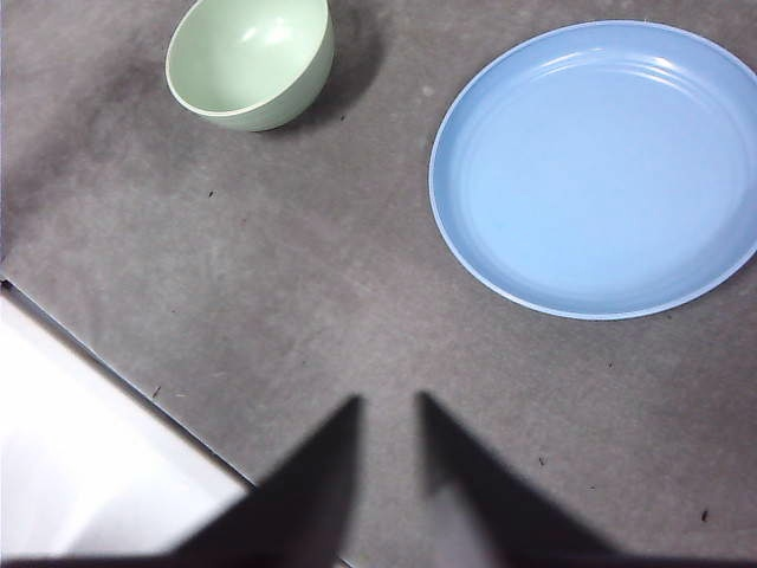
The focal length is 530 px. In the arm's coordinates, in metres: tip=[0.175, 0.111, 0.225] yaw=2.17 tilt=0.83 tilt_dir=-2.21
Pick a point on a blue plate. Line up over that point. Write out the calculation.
Blue plate: at (597, 166)
Going straight down, the gripper lands at: (506, 472)
Error right in the picture ~ 0.073 m
Error up in the picture ~ 0.184 m
Picture right, in the arm's axes = (cos(yaw), sin(yaw)) = (cos(2.17), sin(2.17)) = (-0.564, 0.826)
Picture up, in the arm's axes = (-sin(yaw), cos(yaw)) = (-0.826, -0.564)
Move = error right * picture right + error up * picture up = 0.073 * (-0.564, 0.826) + 0.184 * (-0.826, -0.564) = (-0.193, -0.043) m
Goal = tip + move = (0.175, 0.111) + (-0.193, -0.043) = (-0.018, 0.068) m
Distance to move = sqrt((-0.193)**2 + (-0.043)**2) = 0.198 m
Lined up to begin with (within 0.02 m)? 0.198 >= 0.02, so no
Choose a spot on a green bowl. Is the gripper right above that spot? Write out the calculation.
Green bowl: at (251, 59)
Going straight down, the gripper lands at: (506, 472)
Error right in the picture ~ -0.182 m
Error up in the picture ~ 0.326 m
Picture right, in the arm's axes = (cos(yaw), sin(yaw)) = (cos(2.17), sin(2.17)) = (-0.564, 0.826)
Picture up, in the arm's axes = (-sin(yaw), cos(yaw)) = (-0.826, -0.564)
Move = error right * picture right + error up * picture up = -0.182 * (-0.564, 0.826) + 0.326 * (-0.826, -0.564) = (-0.167, -0.334) m
Goal = tip + move = (0.175, 0.111) + (-0.167, -0.334) = (0.008, -0.223) m
Distance to move = sqrt((-0.167)**2 + (-0.334)**2) = 0.373 m
Lined up (within 0.02 m)? 0.373 >= 0.02, so no
